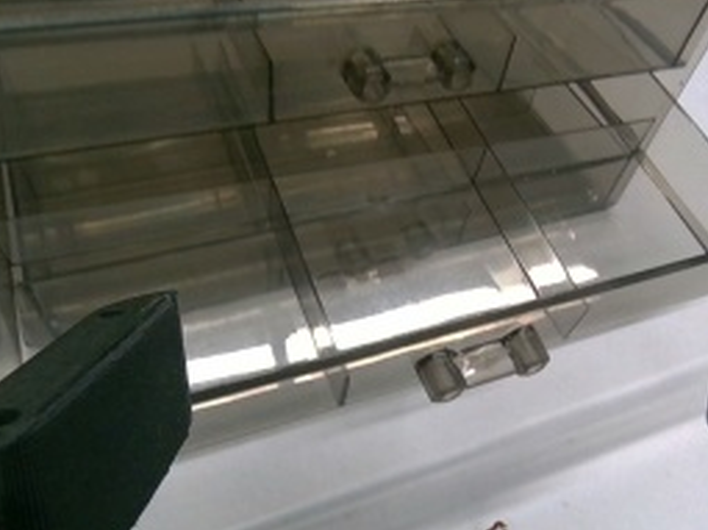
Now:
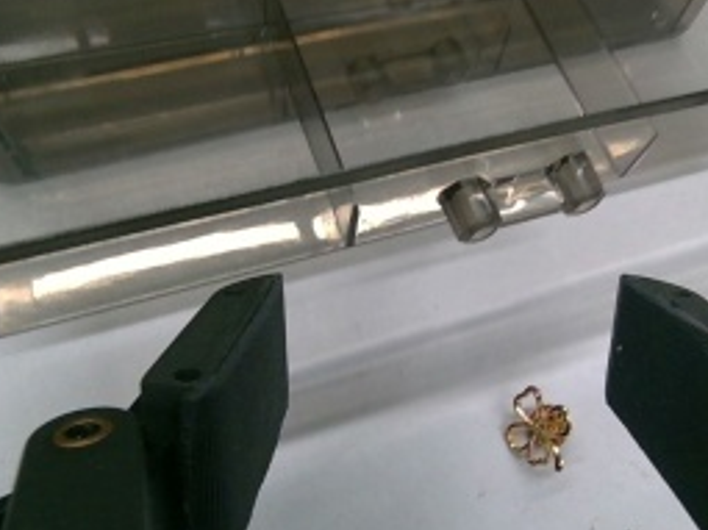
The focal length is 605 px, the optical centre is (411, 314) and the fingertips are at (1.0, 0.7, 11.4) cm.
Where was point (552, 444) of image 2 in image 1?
out of view
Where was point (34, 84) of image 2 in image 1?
[76, 270]
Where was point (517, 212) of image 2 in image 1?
[479, 376]
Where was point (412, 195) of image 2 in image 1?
[392, 366]
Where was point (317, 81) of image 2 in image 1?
[309, 257]
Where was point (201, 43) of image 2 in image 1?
[216, 234]
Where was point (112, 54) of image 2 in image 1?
[140, 240]
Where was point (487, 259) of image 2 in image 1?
[457, 408]
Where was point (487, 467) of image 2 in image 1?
out of view
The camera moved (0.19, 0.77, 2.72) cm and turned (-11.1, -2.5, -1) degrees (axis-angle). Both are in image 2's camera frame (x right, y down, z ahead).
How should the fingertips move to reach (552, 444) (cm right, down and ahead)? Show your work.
Same point in image 1: out of view, so can't triangulate
Depth by eye ≈ 15.1 cm
Right of the camera = (x - centre x) * depth / focal length = (552 - 411) * 15.1 / 605 = 3.5 cm
Down from the camera = (y - centre y) * depth / focal length = (444 - 314) * 15.1 / 605 = 3.2 cm
Offset = (right, down, depth) - fingertips = (3.5, 3.2, 15.1) - (1.0, 0.7, 11.4) = (2.5, 2.5, 3.7) cm
If I closed now, would that point be between the fingertips? no
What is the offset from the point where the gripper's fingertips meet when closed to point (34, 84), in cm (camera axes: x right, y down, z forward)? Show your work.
Same point in image 1: (76, 270)
Lens distortion: small
Corrected for the turn = (76, 270) rotated by (11.1, 2.5, 1) degrees = (101, 146)
Parallax in x = 101 - 34 = 67 px
Pixels from centre = 101 - 411 = -310 px
Depth = (focal length * move right - pixels from centre * move ahead) / parallax = (605 * 0.19 - (-310) * 2.72) / 67 = (114.95 - (-843.2)) / 67 = 958.15 / 67 = 14.3 cm
Right of the camera = (x - centre x) * depth / focal length = (34 - 411) * 14.3 / 605 = -8.9 cm
Down from the camera = (y - centre y) * depth / focal length = (84 - 314) * 14.3 / 605 = -5.4 cm
Offset = (right, down, depth) - fingertips = (-8.9, -5.4, 14.3) - (1.0, 0.7, 11.4) = (-9.9, -6.1, 2.9) cm
If I closed now, would that point be between the fingertips? no
